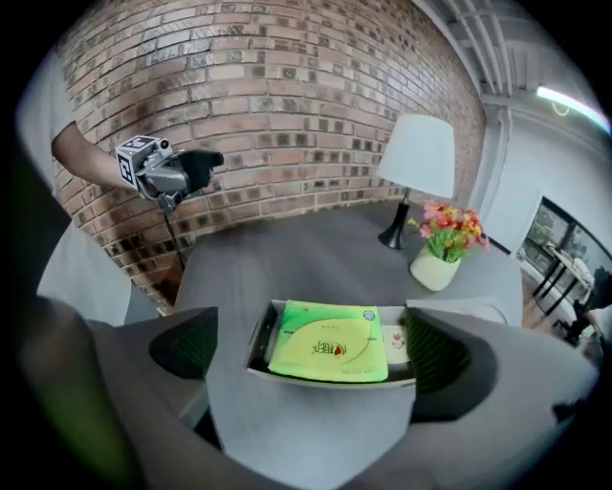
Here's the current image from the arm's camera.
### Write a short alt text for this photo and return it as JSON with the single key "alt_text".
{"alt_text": "Wide-angle gripper view of a grey table with a green pack in an open box, a lamp and a pot of flowers, beside a brick wall."}

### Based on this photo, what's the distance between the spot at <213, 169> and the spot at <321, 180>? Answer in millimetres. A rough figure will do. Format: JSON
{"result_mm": 416}

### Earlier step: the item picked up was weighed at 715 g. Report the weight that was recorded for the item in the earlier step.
715 g

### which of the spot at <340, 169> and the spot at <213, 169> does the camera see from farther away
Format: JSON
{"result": "spot at <340, 169>"}

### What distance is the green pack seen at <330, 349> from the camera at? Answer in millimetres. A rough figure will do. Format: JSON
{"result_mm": 141}

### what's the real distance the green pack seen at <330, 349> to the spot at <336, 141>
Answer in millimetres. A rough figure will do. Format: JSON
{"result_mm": 657}

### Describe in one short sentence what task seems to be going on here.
A gripper seems to be placing a green pack into an open box or taking it out.

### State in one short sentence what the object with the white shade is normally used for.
It is normally used to light up a room or tabletop.

